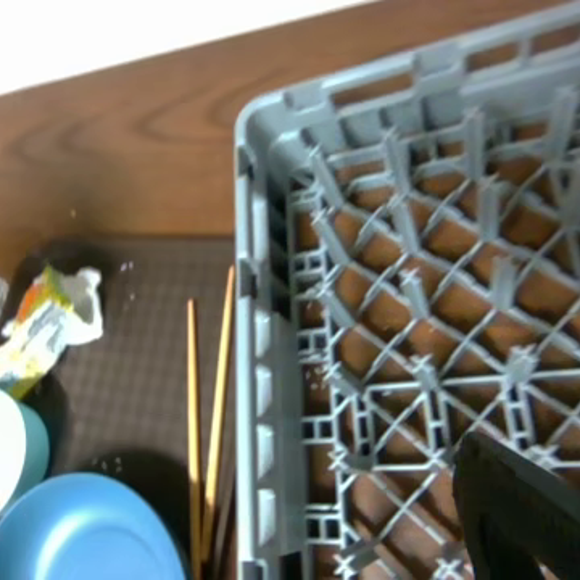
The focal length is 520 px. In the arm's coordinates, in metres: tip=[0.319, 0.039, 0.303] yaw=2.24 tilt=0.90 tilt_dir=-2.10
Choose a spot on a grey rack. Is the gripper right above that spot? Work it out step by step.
Grey rack: pixel (566, 113)
Where the gripper would land: (416, 498)
Offset right in the picture ≈ 0.134 m
Offset up in the picture ≈ 0.246 m
Picture right, in the arm's axes = (cos(yaw), sin(yaw)) = (cos(2.24), sin(2.24)) = (-0.620, 0.784)
Picture up, in the arm's axes = (-sin(yaw), cos(yaw)) = (-0.784, -0.620)
Move = offset right * picture right + offset up * picture up = 0.134 * (-0.620, 0.784) + 0.246 * (-0.784, -0.620) = (-0.276, -0.047) m
Target = tip + move = (0.319, 0.039) + (-0.276, -0.047) = (0.043, -0.008) m
Distance to move = sqrt((-0.276)^2 + (-0.047)^2) = 0.280 m
Lined up (within 0.02 m)? 0.280 >= 0.02, so no
